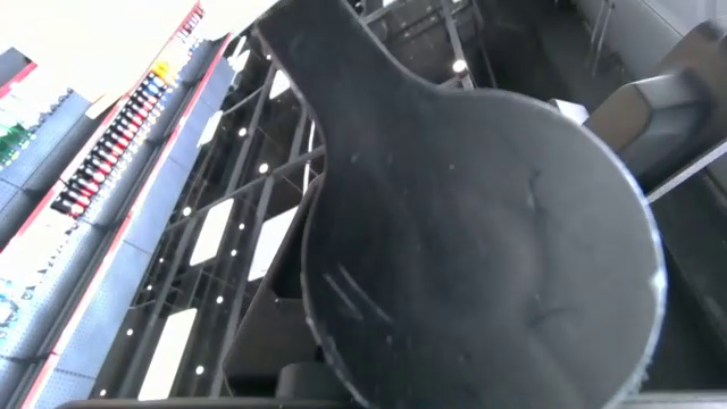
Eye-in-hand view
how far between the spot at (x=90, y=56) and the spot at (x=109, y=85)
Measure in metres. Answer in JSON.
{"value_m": 0.072}
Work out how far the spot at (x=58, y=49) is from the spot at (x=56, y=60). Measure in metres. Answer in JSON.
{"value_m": 0.031}
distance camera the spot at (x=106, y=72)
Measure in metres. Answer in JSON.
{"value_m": 0.804}
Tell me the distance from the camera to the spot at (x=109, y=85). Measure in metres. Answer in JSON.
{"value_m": 0.831}
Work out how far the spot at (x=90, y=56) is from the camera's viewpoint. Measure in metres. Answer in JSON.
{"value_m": 0.775}
